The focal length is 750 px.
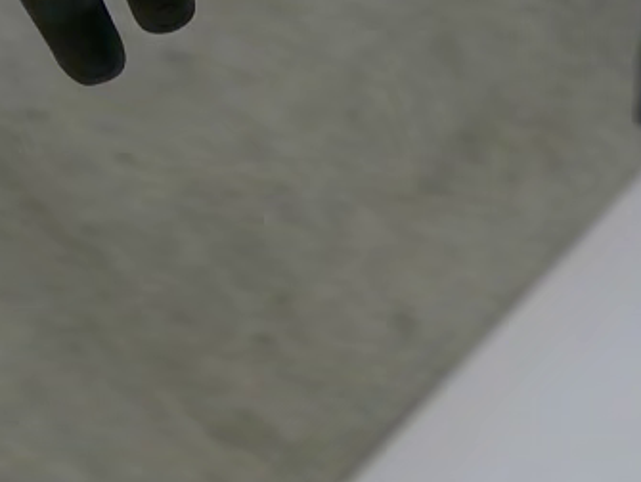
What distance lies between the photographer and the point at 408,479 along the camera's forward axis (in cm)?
58.7

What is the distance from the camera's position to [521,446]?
1.618ft

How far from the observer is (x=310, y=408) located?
0.686m

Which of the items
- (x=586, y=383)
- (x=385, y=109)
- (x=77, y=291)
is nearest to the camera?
(x=586, y=383)

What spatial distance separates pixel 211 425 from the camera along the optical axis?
25.95 inches

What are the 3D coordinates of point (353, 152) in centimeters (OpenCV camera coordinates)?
(3.3, -8.7, 73.9)

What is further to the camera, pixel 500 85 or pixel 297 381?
pixel 500 85

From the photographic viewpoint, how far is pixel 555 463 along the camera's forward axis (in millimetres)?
443

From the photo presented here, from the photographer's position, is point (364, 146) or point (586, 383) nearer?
point (586, 383)

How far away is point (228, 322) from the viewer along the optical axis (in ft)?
2.222

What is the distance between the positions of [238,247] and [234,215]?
30 mm

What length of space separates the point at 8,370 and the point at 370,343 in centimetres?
31.0

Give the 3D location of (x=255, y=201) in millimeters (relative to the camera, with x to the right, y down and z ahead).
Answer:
(-59, -36, 702)

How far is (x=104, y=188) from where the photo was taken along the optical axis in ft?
2.185

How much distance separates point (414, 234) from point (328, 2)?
24.7cm

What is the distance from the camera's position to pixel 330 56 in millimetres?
747

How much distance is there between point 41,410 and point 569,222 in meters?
0.548

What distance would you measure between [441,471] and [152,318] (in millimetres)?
277

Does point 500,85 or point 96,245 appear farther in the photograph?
point 500,85

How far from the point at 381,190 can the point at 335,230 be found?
0.209ft

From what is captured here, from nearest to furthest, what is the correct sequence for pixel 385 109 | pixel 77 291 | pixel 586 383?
pixel 586 383 < pixel 77 291 < pixel 385 109

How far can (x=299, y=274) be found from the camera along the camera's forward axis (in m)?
0.703

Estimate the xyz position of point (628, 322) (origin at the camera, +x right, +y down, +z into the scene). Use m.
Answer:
(0.227, 0.060, 0.534)
